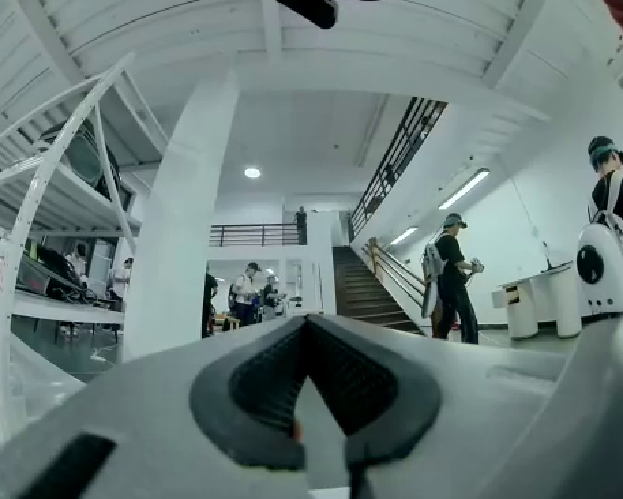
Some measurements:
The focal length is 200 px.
**The spot at pixel 443,145 or the white pillar at 176,213, which one's closer?**
I'd say the white pillar at 176,213.

**In this image, is the spot at pixel 168,66 over 0.6 meters away from the camera? (Y/N)**
Y.

**Please report the distance between the lens and the spot at pixel 479,124. Use m.**
Looks like 1.874 meters.

**what is the distance from camera to the spot at pixel 187,55 minus the distance to the spot at pixel 202,157
Use m.**
0.291 meters.

**How far does the camera sit from the spot at pixel 139,149? Use m.**
Maybe 0.942 meters.

